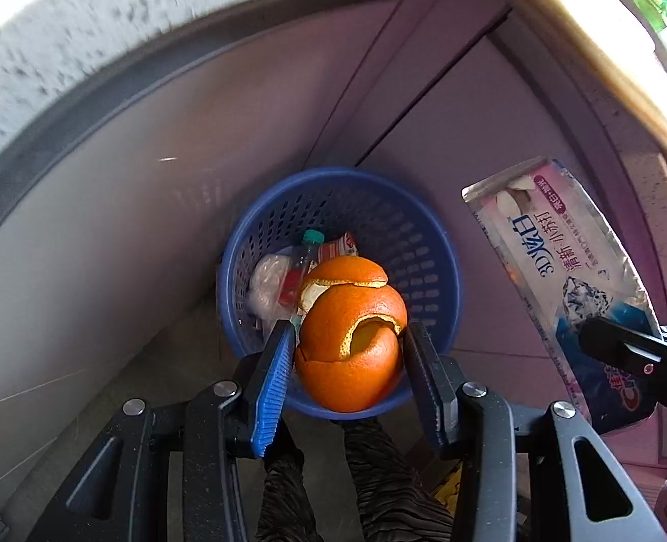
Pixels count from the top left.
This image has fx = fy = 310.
What's the camera depth reading for pixel (477, 312)? Answer: From the viewpoint of this photo, pixel (477, 312) is 0.368 meters away.
What's the camera depth reading for the blue perforated basket at (412, 229)? Answer: From the viewpoint of this photo, the blue perforated basket at (412, 229) is 0.318 meters away.
What's the camera depth reading for pixel (310, 140)? Answer: From the viewpoint of this photo, pixel (310, 140) is 0.277 meters away.
What's the camera depth reading for pixel (321, 513)? Answer: From the viewpoint of this photo, pixel (321, 513) is 0.680 meters away.
What's the camera depth reading for pixel (489, 471)? Answer: From the viewpoint of this photo, pixel (489, 471) is 0.046 meters away.
